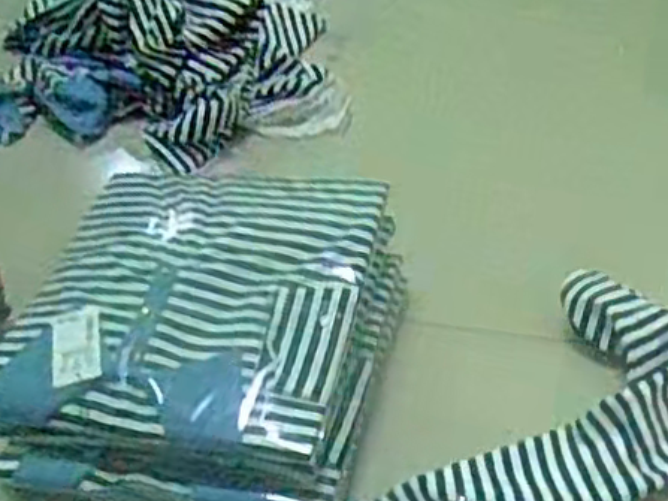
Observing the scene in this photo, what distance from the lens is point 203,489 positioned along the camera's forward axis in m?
0.682

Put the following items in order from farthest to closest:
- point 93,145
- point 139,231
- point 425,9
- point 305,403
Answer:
point 425,9 > point 93,145 > point 139,231 > point 305,403

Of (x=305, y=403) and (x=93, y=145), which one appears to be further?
(x=93, y=145)

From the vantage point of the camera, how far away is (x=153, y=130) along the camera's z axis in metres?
1.075

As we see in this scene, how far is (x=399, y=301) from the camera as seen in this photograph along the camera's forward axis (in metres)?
0.809

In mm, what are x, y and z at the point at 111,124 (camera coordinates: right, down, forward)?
(-252, -140, 1100)

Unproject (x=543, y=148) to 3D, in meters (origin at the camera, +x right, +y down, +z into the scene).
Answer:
(0.239, -0.115, 1.039)

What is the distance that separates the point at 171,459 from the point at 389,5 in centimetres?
77.3

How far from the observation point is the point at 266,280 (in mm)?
735

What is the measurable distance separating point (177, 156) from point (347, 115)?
0.196m

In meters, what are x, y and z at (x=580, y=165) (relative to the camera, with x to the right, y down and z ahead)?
(0.275, -0.095, 1.011)

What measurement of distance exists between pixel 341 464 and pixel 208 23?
1.964ft

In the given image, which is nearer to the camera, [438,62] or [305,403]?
[305,403]

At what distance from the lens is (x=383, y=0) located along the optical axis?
1266 millimetres

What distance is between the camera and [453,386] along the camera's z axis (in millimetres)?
828

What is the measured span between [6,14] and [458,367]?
950mm

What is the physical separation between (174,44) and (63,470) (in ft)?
1.788

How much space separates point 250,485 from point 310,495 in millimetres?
46

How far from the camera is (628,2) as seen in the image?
1.182m

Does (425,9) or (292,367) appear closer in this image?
(292,367)

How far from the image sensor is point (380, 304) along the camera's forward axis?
0.777m

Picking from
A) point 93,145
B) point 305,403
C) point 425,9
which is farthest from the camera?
point 425,9

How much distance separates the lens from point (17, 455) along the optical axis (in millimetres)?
711
